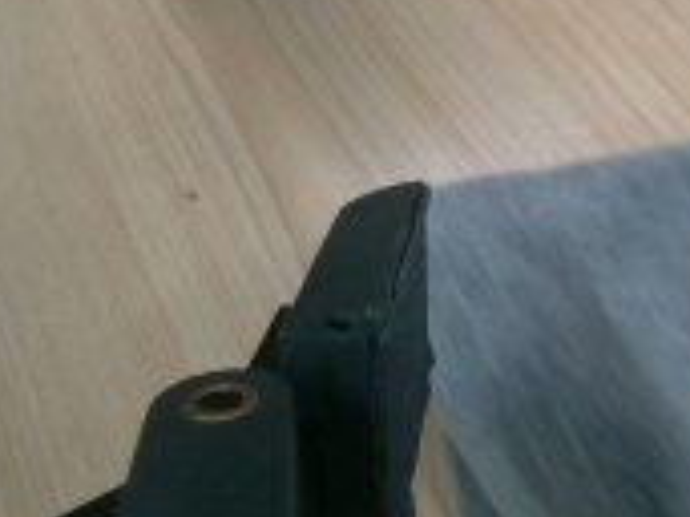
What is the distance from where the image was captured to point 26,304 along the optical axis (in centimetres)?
18.4

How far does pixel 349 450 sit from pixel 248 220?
11.3cm

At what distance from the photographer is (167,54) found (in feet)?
0.705

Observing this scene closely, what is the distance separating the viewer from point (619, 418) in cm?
14.7

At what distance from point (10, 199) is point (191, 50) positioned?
0.052m

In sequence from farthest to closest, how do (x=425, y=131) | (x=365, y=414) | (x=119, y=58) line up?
(x=119, y=58) → (x=425, y=131) → (x=365, y=414)

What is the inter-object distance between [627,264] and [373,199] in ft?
0.250

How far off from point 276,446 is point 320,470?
0.043 feet

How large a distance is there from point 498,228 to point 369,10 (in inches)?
2.84

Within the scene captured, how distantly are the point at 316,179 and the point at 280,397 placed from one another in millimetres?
121

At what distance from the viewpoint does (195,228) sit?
7.39 inches

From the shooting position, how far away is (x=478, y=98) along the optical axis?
0.637 feet

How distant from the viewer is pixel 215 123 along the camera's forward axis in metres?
0.201

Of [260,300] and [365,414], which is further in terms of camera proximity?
[260,300]

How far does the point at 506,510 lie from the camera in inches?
5.69

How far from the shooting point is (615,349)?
0.505 feet

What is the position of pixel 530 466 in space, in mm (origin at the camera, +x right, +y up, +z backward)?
(31, -35, -147)

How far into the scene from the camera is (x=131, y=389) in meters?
0.171

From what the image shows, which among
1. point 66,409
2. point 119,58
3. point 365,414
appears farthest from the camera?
point 119,58

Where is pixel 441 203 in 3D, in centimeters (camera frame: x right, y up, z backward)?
(2.0, 1.1, -18.0)

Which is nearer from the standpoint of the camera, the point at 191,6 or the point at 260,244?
the point at 260,244

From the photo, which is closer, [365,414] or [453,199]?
[365,414]

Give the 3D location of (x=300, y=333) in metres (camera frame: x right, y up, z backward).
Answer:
(-0.003, -0.006, -0.076)
